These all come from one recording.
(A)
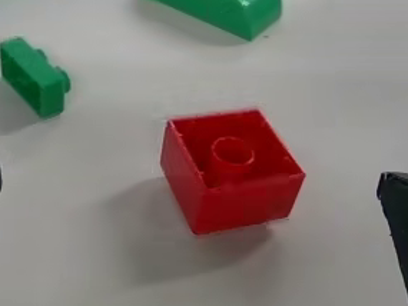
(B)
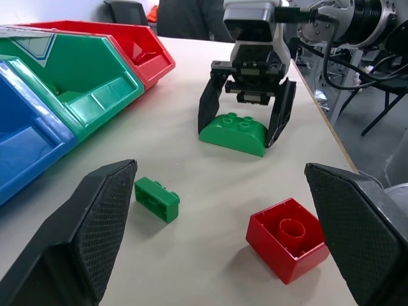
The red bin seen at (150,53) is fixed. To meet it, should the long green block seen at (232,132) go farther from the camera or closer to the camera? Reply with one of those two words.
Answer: Farther.
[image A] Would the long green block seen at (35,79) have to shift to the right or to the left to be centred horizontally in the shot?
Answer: Right.
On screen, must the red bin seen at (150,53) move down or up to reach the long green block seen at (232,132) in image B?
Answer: Down.
